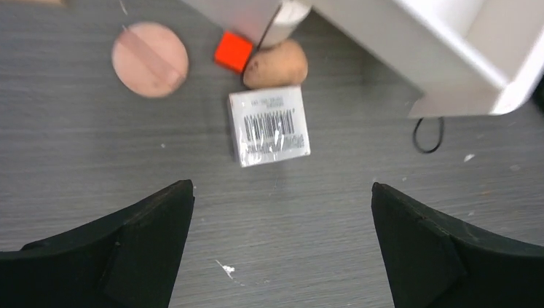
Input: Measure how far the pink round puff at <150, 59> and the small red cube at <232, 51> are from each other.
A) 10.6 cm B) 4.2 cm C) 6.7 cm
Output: C) 6.7 cm
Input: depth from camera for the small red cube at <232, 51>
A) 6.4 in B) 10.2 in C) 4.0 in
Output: B) 10.2 in
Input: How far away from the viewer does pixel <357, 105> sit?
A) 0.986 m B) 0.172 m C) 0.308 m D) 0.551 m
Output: C) 0.308 m
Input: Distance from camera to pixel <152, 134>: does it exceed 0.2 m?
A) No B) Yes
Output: B) Yes
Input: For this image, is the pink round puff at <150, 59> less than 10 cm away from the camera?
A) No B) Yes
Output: A) No
